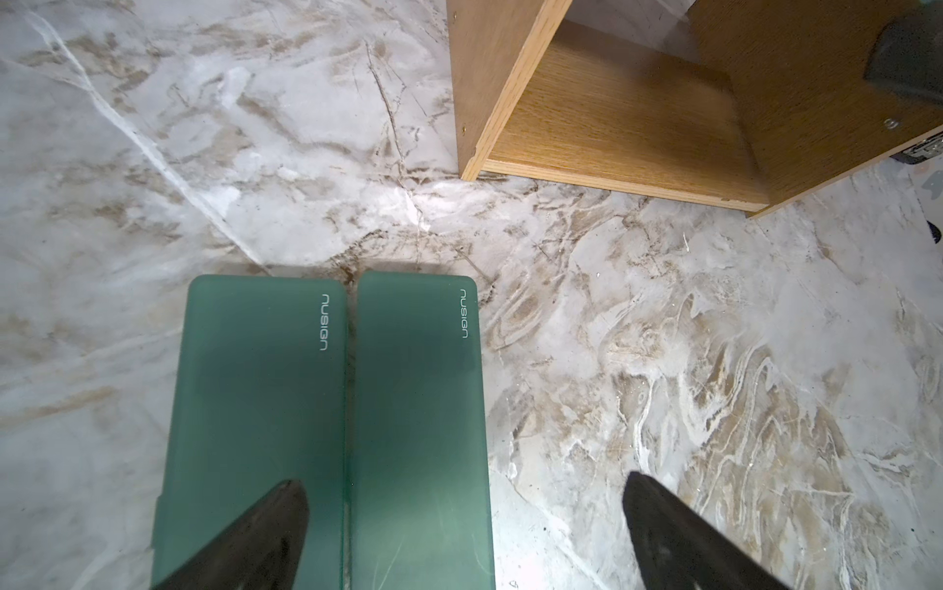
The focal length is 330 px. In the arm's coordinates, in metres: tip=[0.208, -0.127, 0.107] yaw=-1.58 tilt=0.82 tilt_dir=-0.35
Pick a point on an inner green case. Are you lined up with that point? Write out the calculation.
Inner green case: pixel (420, 507)
Going straight down, the gripper lands at: (415, 459)
Gap right in the picture ≈ 0.003 m
Gap up in the picture ≈ -0.020 m
Picture right, in the arm's axes = (cos(yaw), sin(yaw)) = (cos(-1.58), sin(-1.58)) = (-0.009, -1.000)
Picture up, in the arm's axes = (-sin(yaw), cos(yaw)) = (1.000, -0.009)
Move = gap right × picture right + gap up × picture up = 0.003 × (-0.009, -1.000) + (-0.020) × (1.000, -0.009) = (-0.020, -0.003) m
Target = tip + move = (0.208, -0.127) + (-0.020, -0.003) = (0.188, -0.130) m
Length of the move = √((-0.020)² + (-0.003)²) = 0.02022 m
Lined up (within 0.02 m)? 0.02022 ≥ 0.02, so no
